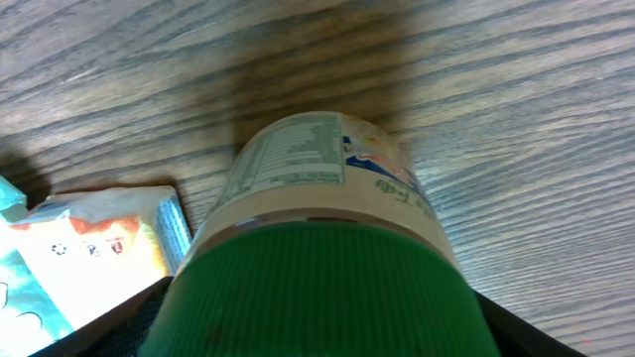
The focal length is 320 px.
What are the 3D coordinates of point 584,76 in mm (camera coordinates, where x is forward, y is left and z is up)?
(101, -86, 32)

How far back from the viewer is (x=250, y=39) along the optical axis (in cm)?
9.8

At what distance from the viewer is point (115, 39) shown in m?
0.099

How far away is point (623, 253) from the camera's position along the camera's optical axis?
0.136m

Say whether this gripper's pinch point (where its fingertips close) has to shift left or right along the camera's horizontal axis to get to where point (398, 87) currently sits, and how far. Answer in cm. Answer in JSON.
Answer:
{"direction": "right", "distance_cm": 2.7}

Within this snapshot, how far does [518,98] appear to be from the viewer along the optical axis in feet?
0.345

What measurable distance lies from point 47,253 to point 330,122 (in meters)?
0.105

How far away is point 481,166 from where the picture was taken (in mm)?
118

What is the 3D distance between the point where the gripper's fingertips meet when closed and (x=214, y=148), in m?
0.062

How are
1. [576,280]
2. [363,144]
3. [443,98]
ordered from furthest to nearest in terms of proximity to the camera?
[576,280]
[443,98]
[363,144]

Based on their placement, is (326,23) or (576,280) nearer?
(326,23)

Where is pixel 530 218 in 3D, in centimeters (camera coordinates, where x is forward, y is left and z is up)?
(12.8, -8.7, -1.7)

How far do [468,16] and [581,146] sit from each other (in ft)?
0.210

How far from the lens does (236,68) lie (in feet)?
0.337

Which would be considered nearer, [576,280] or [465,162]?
[465,162]

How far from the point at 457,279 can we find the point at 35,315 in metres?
0.155

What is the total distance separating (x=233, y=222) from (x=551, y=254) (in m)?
0.142

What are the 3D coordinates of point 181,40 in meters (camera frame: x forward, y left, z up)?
(0.099, 0.041, 0.042)

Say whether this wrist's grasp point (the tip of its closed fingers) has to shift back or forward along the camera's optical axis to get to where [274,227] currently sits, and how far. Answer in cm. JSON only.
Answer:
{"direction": "back", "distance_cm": 3.9}

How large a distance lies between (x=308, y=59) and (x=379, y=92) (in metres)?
0.026

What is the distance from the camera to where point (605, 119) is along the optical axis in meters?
0.108

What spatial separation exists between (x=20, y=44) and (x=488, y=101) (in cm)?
15.1

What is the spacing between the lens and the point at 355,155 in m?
0.078

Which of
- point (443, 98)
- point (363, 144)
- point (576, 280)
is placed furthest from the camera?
point (576, 280)

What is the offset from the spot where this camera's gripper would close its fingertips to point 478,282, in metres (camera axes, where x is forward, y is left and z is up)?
(0.052, -0.075, -0.013)

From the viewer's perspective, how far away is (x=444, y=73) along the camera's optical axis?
10.2 cm

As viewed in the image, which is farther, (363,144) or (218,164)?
(218,164)
